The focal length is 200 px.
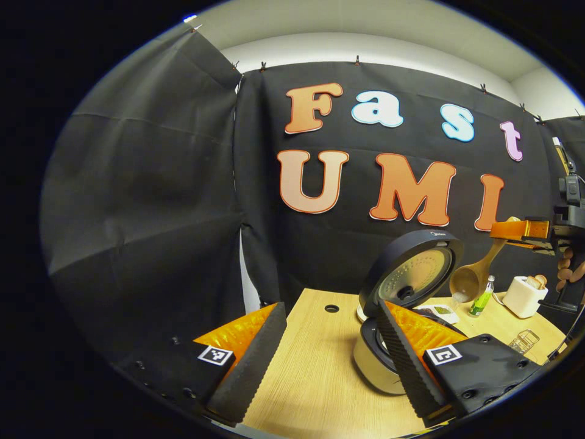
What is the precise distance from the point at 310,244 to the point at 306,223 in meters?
0.118

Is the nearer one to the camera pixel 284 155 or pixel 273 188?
pixel 284 155

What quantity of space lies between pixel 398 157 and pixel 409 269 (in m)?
0.595

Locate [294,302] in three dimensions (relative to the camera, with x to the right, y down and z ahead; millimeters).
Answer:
(-5, 583, 1119)

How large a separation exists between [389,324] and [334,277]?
2.819 ft

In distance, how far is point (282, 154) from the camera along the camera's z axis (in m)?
0.896

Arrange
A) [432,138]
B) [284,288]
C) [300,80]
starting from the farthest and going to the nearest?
[284,288], [300,80], [432,138]

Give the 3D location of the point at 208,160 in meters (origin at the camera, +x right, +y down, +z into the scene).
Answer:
(-0.390, -0.297, 0.790)

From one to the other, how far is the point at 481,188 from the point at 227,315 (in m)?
1.501

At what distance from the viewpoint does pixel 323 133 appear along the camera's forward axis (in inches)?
31.35

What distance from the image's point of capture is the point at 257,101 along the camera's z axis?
90.5 centimetres

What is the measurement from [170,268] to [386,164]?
3.166ft

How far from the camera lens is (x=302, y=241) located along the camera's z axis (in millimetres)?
954

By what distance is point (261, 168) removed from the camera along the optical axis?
975 millimetres

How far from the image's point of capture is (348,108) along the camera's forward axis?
73.9 cm

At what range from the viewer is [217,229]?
0.848m

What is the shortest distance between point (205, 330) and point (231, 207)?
717 mm

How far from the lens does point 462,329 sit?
1.229ft

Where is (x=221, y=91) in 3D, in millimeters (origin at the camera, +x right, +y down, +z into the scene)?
(-416, -749, 762)

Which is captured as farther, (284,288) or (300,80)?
(284,288)

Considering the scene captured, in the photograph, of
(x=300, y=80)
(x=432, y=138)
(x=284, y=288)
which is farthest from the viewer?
(x=284, y=288)

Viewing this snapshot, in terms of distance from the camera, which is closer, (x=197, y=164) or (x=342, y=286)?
(x=197, y=164)

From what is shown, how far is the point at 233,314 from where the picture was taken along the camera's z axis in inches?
38.00
